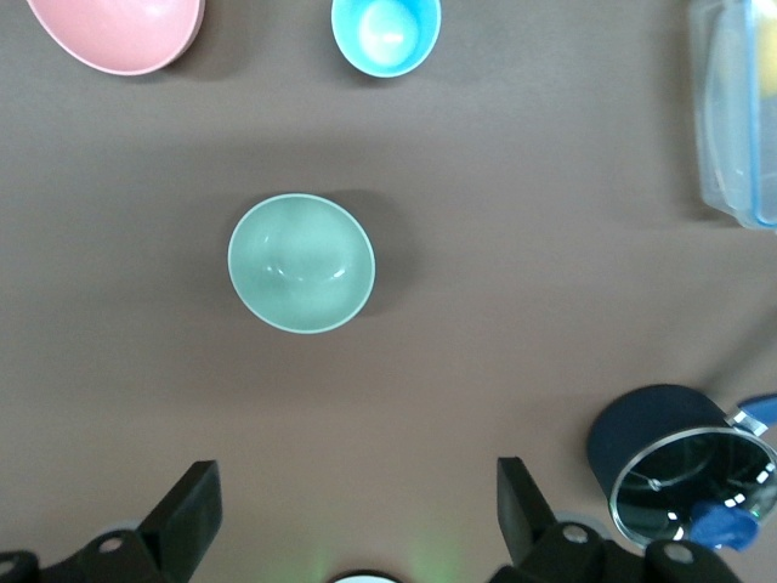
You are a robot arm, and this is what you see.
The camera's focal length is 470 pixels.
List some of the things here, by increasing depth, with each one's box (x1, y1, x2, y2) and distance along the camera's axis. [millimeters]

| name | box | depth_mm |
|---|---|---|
| clear plastic container | [690, 0, 777, 230] | 349 |
| pink bowl | [28, 0, 205, 75] | 391 |
| bright blue bowl | [331, 0, 441, 78] | 398 |
| mint green bowl | [228, 193, 375, 334] | 473 |
| dark blue pot | [588, 385, 728, 499] | 496 |

